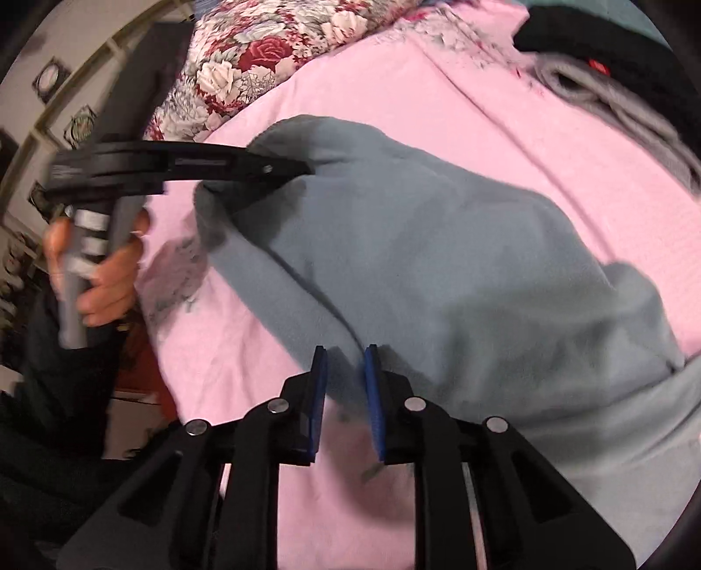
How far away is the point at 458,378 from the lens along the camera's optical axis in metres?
0.105

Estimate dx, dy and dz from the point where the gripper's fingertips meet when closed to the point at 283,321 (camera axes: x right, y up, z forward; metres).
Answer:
(-0.034, 0.018, 0.007)

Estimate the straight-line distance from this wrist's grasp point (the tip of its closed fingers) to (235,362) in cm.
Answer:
6.5

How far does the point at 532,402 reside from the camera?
0.297 ft

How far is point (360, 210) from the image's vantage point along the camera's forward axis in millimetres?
153

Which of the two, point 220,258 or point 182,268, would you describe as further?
point 182,268

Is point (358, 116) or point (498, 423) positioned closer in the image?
point (498, 423)

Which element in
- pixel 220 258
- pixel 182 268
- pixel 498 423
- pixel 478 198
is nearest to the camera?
pixel 498 423

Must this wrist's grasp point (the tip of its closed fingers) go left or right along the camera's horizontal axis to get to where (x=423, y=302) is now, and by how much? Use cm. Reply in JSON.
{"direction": "right", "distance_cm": 3.5}

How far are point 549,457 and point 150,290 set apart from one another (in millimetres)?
291

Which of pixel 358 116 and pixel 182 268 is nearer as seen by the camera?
pixel 182 268

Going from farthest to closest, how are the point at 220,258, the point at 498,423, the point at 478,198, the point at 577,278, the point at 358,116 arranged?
the point at 358,116 > the point at 220,258 > the point at 478,198 > the point at 577,278 > the point at 498,423

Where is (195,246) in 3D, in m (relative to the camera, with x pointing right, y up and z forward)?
(-0.124, 0.033, 0.193)

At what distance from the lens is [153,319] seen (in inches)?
6.65

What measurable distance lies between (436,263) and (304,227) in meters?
0.081

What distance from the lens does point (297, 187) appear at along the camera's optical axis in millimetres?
174

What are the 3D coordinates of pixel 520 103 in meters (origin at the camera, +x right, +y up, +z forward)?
(0.165, 0.173, 0.172)

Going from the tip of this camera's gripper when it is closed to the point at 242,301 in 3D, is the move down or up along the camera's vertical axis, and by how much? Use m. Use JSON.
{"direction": "up", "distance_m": 0.028}

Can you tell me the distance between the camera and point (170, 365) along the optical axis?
0.147 m

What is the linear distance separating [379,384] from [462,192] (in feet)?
0.376

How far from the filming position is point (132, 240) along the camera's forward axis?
0.129 metres

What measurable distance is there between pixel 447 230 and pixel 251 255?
0.371 feet

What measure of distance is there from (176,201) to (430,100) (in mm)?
280

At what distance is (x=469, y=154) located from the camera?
6.56 inches

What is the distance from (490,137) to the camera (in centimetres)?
16.7

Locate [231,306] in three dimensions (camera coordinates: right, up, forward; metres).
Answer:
(-0.072, -0.012, 0.156)

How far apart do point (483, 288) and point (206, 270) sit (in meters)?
0.177
